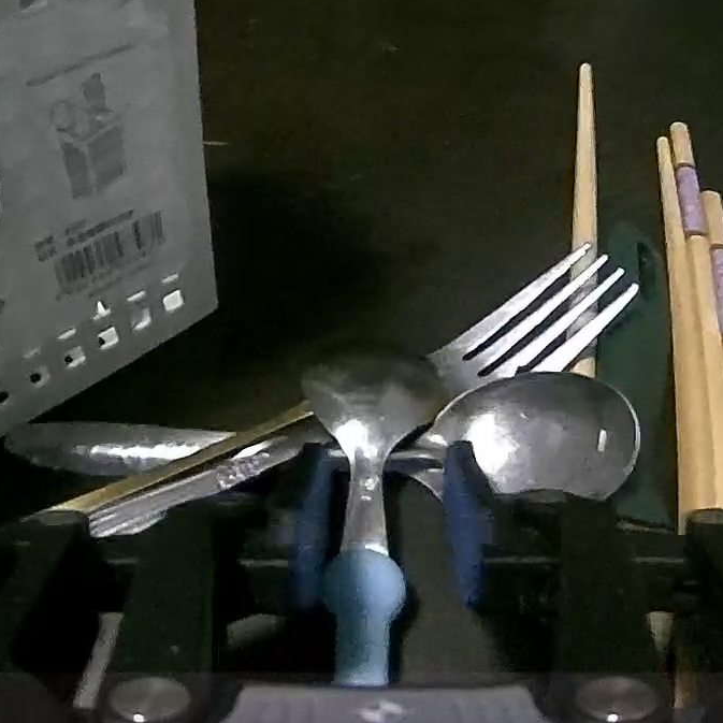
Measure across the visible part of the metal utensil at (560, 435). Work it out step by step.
True size ≈ 4.3 cm
Edges: (431, 427), (639, 440)
Size in pixels = √((639 - 431)² + (440 - 427)²) = 208 px
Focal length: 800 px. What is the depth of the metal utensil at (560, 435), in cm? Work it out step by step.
Depth = focal length · true size / size in pixels = 800 · 4.3 / 208 = 16.5 cm
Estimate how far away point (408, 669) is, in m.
0.140
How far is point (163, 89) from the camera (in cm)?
15.4
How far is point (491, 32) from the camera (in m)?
0.341
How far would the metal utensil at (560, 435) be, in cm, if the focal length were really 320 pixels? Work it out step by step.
Depth = focal length · true size / size in pixels = 320 · 4.3 / 208 = 6.6 cm
